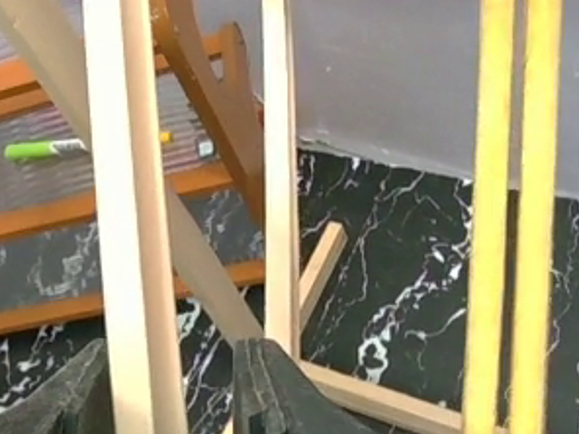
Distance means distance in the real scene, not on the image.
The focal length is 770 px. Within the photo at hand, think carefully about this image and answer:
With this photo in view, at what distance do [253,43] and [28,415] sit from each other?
1.923 ft

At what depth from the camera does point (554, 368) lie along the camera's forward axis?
565 mm

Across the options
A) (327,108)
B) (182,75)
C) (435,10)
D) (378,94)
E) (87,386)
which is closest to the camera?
(87,386)

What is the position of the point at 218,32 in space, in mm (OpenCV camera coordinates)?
(-56, -141, 595)

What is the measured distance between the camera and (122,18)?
120 millimetres

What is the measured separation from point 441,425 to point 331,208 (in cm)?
22.6

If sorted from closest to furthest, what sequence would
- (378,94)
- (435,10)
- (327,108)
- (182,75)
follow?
(182,75) < (435,10) < (378,94) < (327,108)

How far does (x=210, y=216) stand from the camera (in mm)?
715

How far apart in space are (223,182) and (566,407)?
28.6 centimetres

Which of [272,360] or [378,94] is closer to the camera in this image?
[272,360]

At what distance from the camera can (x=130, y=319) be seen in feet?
0.375

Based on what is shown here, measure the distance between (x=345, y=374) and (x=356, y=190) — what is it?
7.34 inches

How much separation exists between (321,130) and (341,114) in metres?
0.037

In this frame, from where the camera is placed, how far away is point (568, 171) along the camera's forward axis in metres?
0.625

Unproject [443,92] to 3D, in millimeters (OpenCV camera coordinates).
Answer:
(117, -95, 616)

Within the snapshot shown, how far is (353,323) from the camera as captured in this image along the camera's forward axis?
624 millimetres

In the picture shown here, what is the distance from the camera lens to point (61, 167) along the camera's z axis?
581mm

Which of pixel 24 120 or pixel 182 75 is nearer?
pixel 182 75

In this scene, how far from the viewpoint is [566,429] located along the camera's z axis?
1.775ft

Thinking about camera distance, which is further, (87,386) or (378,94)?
(378,94)

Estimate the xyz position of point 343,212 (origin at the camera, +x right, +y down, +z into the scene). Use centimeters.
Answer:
(4.6, -0.4, 68.4)

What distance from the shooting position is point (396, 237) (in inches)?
25.87

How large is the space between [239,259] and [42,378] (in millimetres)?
570
